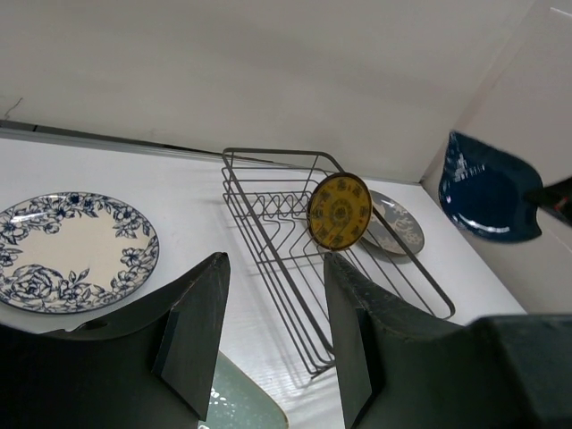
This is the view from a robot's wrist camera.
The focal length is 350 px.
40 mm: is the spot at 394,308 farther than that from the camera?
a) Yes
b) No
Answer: a
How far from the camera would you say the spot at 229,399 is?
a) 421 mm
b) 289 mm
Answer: a
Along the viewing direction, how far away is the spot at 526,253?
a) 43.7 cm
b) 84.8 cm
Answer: b
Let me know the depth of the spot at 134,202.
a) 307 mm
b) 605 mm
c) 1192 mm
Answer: b
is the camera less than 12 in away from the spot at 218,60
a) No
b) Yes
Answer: a
